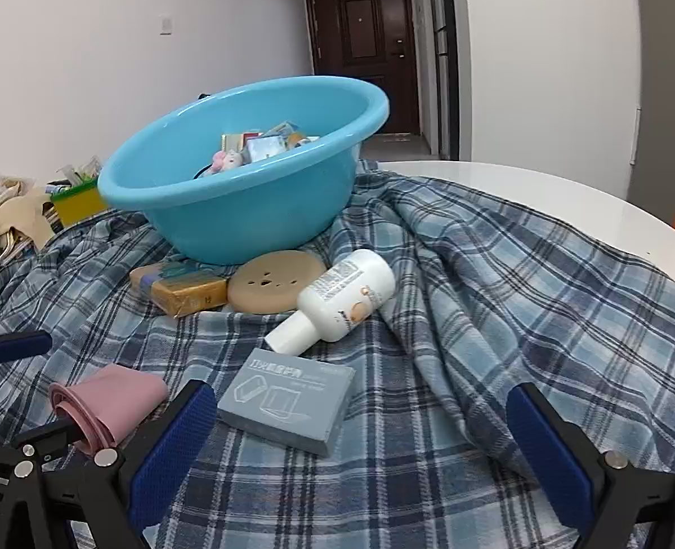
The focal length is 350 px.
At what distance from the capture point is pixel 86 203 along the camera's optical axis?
1.626 feet

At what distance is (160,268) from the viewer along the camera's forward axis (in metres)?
0.281

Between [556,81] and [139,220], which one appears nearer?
[139,220]

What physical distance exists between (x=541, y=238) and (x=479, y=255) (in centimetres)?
7.1

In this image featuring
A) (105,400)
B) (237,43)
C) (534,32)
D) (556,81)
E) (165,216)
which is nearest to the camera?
(105,400)

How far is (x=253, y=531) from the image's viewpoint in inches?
4.87

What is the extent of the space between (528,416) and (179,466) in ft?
0.330

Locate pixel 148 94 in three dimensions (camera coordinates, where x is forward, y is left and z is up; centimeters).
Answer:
(106.6, 74.2, 69.5)

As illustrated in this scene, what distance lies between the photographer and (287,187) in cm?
25.9

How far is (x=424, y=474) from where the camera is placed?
14.0cm

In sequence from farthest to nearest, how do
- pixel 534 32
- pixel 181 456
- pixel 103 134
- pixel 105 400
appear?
pixel 534 32
pixel 103 134
pixel 105 400
pixel 181 456

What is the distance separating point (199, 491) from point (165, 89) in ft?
4.921

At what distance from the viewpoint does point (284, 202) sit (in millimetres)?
270

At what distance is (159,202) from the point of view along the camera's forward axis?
21.5 centimetres

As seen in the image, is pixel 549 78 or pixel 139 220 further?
pixel 549 78

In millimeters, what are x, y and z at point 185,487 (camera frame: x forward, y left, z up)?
(143, 82, -110)

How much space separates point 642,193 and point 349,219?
1.816 m

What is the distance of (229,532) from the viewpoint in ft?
0.405

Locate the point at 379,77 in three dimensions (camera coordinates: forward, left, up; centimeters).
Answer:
(359.1, -45.8, 232.3)

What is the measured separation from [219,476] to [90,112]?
114.9 centimetres

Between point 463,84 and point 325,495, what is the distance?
1747 mm

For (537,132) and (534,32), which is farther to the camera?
(537,132)

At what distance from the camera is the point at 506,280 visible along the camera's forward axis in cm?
24.2
